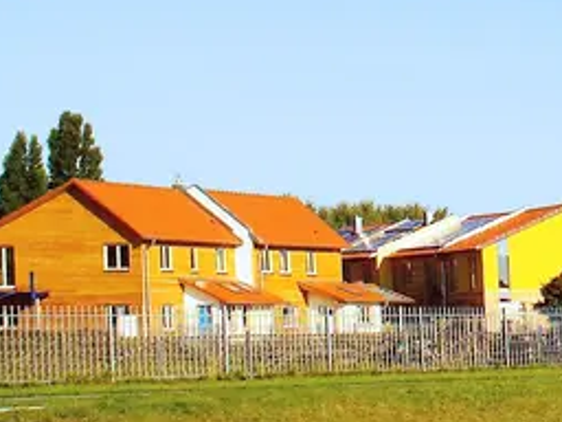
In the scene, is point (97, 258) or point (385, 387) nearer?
point (385, 387)

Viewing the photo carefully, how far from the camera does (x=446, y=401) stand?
2874 cm

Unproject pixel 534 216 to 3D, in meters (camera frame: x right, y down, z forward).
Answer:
(12.84, 0.28, 78.81)

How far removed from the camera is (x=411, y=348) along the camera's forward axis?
41.9 m

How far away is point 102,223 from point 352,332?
91.1ft

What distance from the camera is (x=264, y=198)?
8005 cm

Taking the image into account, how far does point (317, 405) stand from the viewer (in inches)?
1063

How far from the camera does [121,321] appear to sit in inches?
1502

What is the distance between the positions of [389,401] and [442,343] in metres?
14.5

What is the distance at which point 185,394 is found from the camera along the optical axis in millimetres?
29244

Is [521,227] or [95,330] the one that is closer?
[95,330]

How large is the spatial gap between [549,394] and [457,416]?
4.09 metres

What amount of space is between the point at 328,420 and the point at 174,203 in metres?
48.4

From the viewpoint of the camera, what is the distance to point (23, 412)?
24.4 metres

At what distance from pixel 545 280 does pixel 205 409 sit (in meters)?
54.4

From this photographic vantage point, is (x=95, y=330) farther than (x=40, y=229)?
No

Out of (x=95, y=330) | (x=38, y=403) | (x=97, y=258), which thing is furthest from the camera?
(x=97, y=258)

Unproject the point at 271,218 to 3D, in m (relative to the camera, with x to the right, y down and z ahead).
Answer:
(-0.47, 0.38, 77.40)

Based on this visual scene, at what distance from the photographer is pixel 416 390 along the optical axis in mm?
30548

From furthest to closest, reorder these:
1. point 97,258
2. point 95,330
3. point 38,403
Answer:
point 97,258
point 95,330
point 38,403

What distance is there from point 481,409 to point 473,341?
1492 cm

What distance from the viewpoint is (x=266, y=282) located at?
240 feet

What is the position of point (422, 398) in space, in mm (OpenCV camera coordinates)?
(2603, 3455, 28748)
